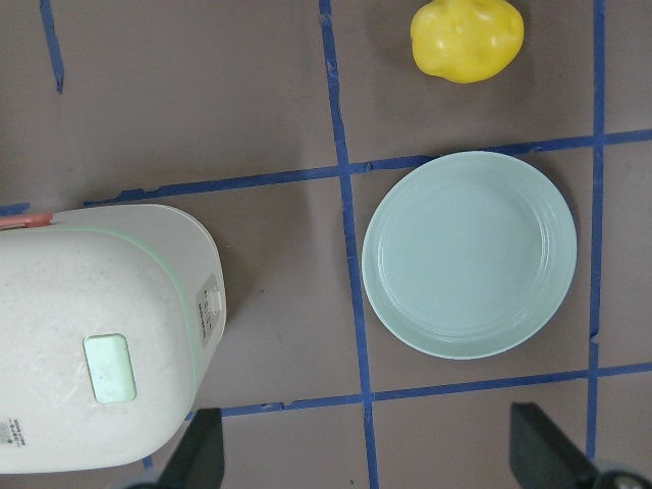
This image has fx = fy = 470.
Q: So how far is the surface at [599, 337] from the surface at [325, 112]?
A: 36.1 centimetres
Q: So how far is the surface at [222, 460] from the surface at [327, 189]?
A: 32.5 centimetres
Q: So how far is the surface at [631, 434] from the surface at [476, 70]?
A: 42.9 centimetres
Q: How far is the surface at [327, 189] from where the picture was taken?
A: 44.8 centimetres
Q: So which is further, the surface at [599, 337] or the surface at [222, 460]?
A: the surface at [599, 337]
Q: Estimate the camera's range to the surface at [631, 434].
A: 51.3 centimetres
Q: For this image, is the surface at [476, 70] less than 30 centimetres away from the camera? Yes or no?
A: no
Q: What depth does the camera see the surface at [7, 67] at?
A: 42.1 centimetres
